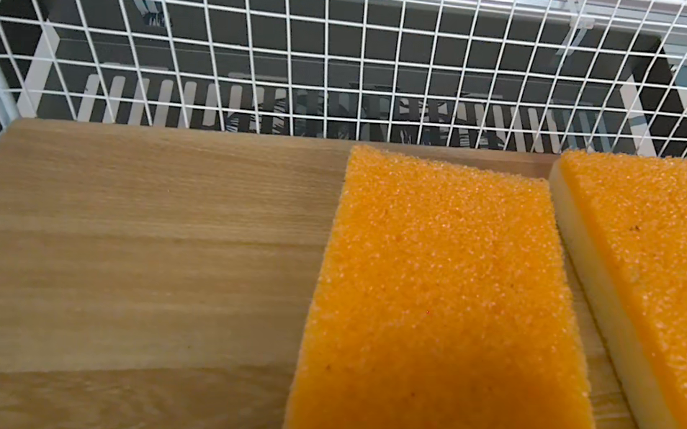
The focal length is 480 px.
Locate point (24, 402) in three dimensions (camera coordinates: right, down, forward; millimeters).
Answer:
(-71, 40, 128)

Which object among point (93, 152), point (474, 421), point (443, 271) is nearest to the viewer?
point (474, 421)

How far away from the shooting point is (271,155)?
0.635 ft

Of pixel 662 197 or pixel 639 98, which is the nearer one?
pixel 662 197

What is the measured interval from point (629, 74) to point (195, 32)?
0.29 m

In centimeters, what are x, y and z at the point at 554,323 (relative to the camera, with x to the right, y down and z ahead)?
(5.2, 2.5, 11.3)

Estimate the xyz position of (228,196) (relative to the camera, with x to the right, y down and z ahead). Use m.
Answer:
(-0.037, -0.006, 0.177)

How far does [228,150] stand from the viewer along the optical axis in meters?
0.19

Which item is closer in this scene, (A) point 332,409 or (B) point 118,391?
(A) point 332,409

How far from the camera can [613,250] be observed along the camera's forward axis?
135mm

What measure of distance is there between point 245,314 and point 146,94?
236 millimetres

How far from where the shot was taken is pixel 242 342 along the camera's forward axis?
0.456 feet

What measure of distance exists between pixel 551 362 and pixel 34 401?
0.391 feet

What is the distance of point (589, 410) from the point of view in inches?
3.88

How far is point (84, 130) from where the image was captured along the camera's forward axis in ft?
0.65

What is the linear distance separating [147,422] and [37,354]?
0.03 meters

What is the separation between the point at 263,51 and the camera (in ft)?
1.01

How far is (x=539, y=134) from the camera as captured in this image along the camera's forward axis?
32.1 centimetres

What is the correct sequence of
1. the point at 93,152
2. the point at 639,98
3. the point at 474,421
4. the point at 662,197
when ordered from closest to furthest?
the point at 474,421
the point at 662,197
the point at 93,152
the point at 639,98

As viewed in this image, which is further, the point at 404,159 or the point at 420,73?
the point at 420,73

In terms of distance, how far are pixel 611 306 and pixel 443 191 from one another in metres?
0.06

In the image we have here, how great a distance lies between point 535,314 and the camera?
0.377 feet

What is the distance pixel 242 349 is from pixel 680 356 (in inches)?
4.49
